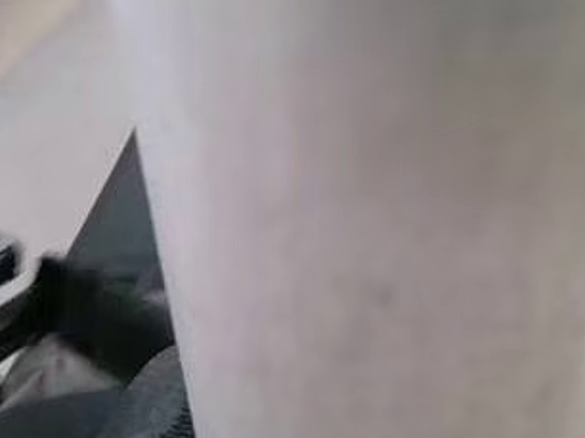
How far is the spot at pixel (x=473, y=182) from me, looking through this camera (cm)? -> approximately 4.7 cm
What distance separates the spot at pixel (x=354, y=104) from the camera (cm)? -> approximately 4.6 cm
What is the depth value of the spot at pixel (x=396, y=356) (cm)? -> approximately 4.9 cm
Depth estimate for the spot at pixel (x=475, y=102), please. Measure in cm. -> approximately 4.5 cm
Taking 10 cm as the threshold, is the spot at pixel (x=215, y=343) beyond it from the camera? Return a boolean. -> false
Distance of the spot at pixel (x=547, y=186) from the lens (cm)? -> approximately 4.7 cm
